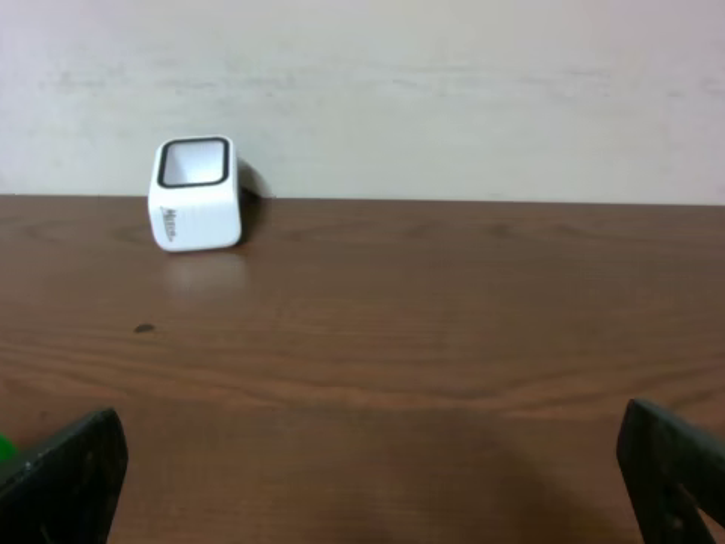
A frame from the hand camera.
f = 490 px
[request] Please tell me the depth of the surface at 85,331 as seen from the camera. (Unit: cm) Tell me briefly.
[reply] The camera is 39.6 centimeters from the surface at 85,331.
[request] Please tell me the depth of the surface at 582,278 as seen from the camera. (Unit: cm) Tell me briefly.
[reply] The camera is 44.8 centimeters from the surface at 582,278.
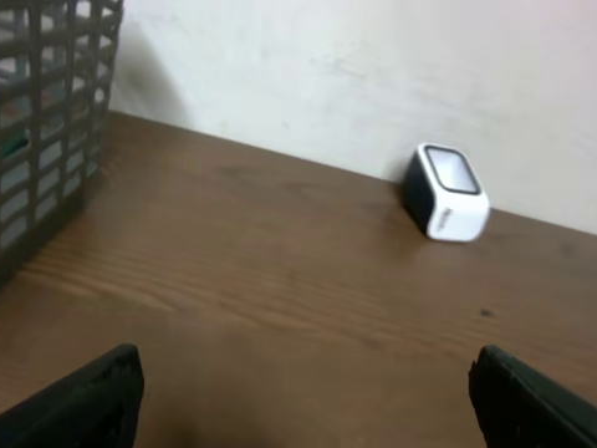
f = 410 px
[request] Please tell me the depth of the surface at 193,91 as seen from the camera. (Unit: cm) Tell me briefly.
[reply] The camera is 58.7 centimeters from the surface at 193,91.
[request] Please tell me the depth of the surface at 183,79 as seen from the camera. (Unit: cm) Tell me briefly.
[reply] The camera is 57.7 centimeters from the surface at 183,79.
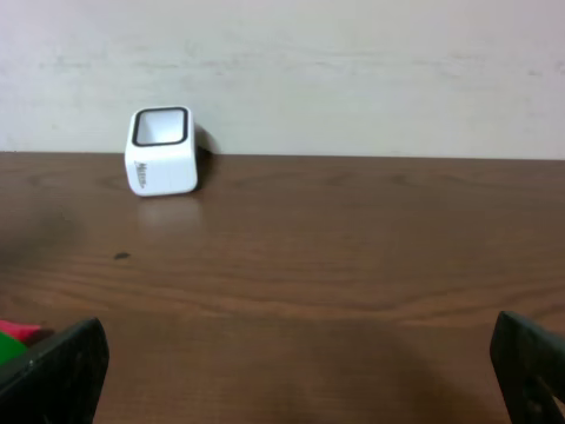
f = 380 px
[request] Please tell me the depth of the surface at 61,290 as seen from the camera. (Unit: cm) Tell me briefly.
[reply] The camera is 36.1 centimeters from the surface at 61,290.
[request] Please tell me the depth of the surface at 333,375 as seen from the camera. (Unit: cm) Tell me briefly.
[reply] The camera is 27.3 centimeters from the surface at 333,375.
